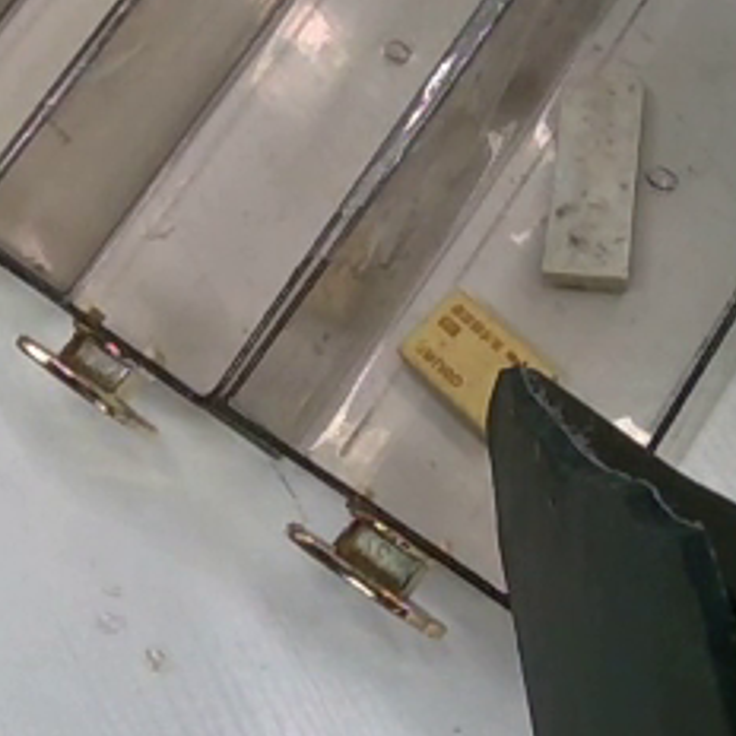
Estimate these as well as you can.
Q1. To push the small speckled white eraser block @ (x=588, y=226) aside, should the gripper travel along the left or right part of the frame?
A1. right

Q2. If a caption for this image read 'the yellow eraser is on the right, the small speckled white eraser block @ (x=588, y=226) is on the left', would the caption contain an error?
A2. yes

Q3. If you swept your eyes down from the top edge of the picture, which of the yellow eraser or the small speckled white eraser block @ (x=588, y=226) would you come to first?
A3. the small speckled white eraser block

Q4. In a top-to-bottom list of what's in the photo, would the yellow eraser be placed ahead of the small speckled white eraser block @ (x=588, y=226)?
A4. no

